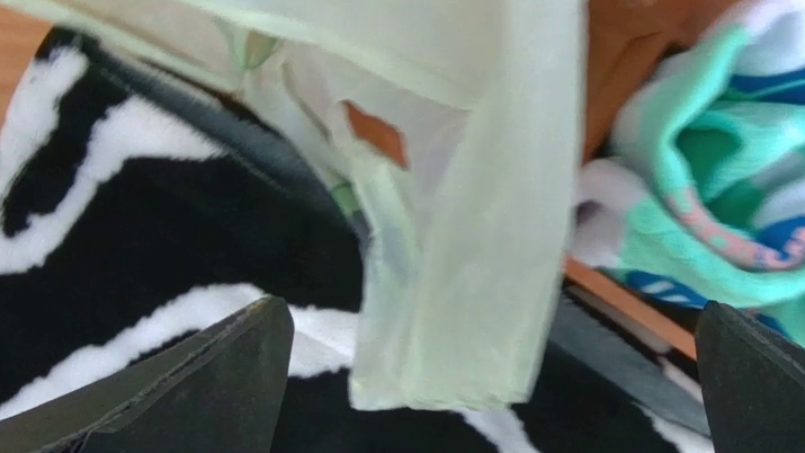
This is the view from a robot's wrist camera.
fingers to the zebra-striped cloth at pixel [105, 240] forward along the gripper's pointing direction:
72 millimeters
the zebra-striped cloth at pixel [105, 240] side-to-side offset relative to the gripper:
132 millimeters left
